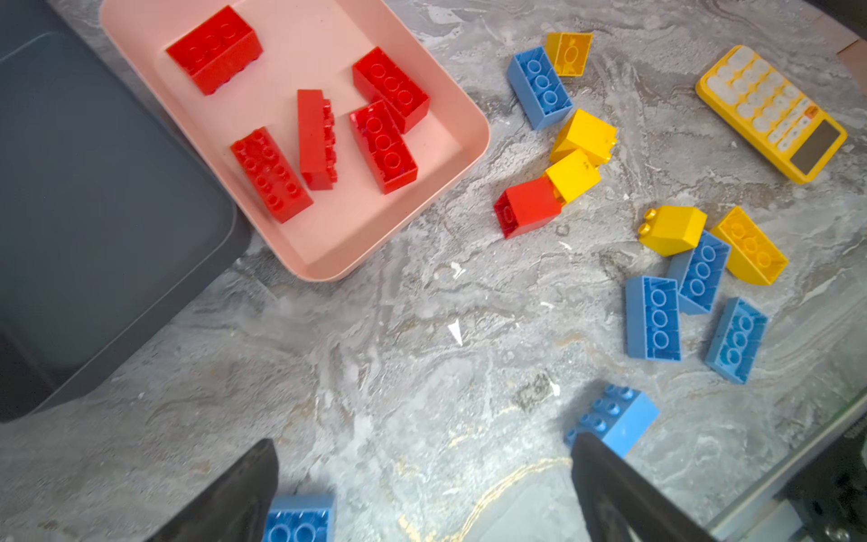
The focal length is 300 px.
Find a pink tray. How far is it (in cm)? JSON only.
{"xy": [314, 35], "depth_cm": 28.4}
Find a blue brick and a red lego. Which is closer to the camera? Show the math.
Blue brick: pixel (534, 80), depth ≈ 28.1 cm
Red lego: pixel (215, 51), depth ≈ 24.7 cm
Compare the depths: 24.7 < 28.1
Answer: red lego
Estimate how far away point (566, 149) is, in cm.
26.9
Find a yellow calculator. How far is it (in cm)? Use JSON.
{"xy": [778, 125], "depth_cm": 30.6}
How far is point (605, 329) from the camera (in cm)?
26.5
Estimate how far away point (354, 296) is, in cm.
24.8
